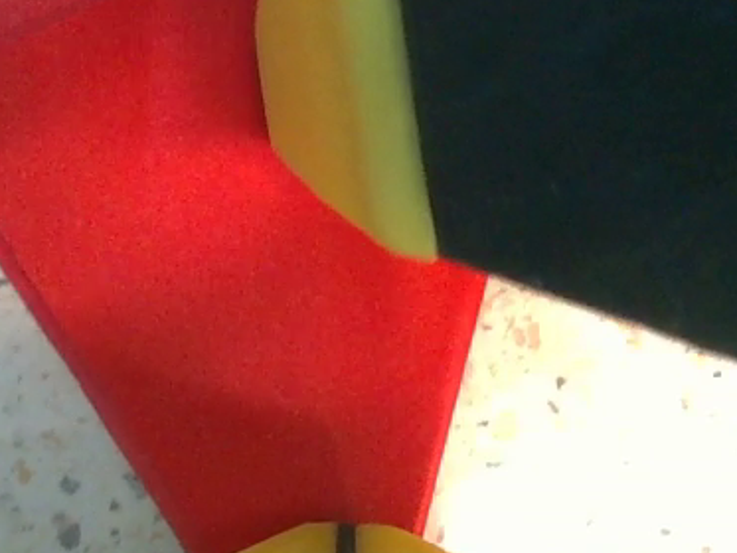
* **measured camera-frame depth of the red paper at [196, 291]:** 8.8 cm.
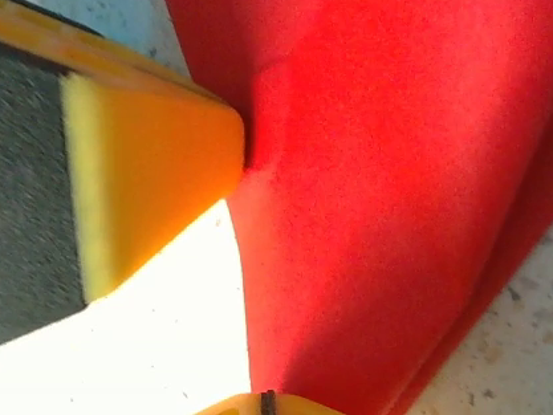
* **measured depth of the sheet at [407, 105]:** 7.9 cm.
